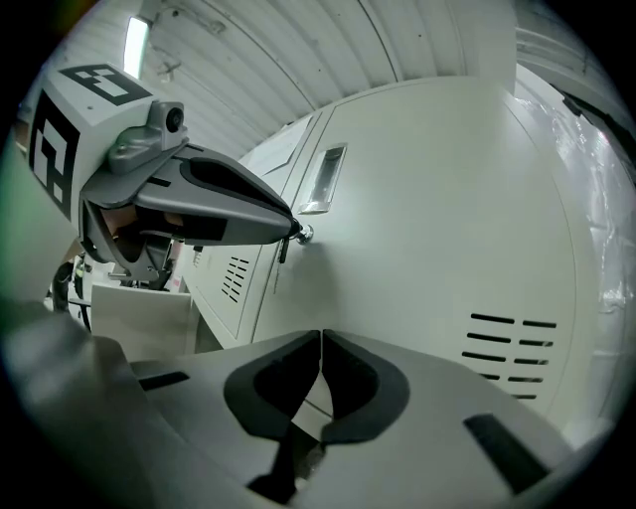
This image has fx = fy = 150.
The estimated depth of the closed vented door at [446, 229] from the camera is 0.083 m.
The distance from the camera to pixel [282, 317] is 0.137 m.
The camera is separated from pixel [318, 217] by 0.151 m.
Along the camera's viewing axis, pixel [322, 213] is 0.149 m out.
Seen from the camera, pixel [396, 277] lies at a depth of 0.094 m.
